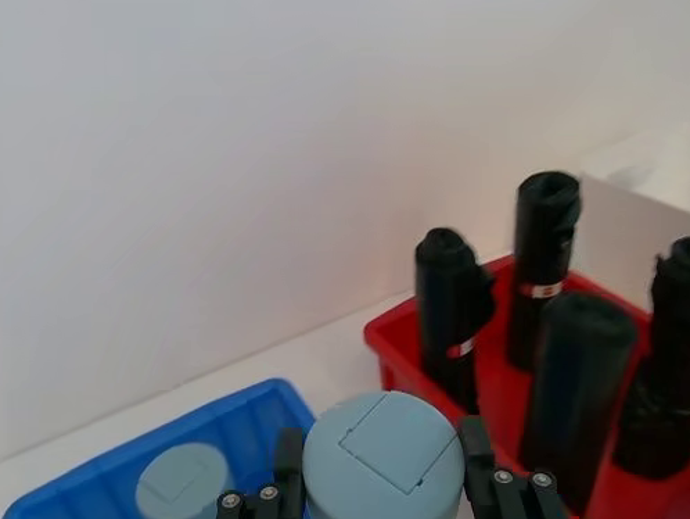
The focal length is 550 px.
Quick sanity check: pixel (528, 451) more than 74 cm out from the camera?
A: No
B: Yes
A
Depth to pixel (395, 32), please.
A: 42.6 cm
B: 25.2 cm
A
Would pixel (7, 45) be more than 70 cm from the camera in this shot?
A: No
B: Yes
A
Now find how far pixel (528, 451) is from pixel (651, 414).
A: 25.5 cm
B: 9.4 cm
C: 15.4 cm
B
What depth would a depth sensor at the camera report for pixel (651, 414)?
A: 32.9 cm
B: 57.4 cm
A
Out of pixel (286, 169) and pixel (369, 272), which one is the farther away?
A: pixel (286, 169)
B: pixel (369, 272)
B
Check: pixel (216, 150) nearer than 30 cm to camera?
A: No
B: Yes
A
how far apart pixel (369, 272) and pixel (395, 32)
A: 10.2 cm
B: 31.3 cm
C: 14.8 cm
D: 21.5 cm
D
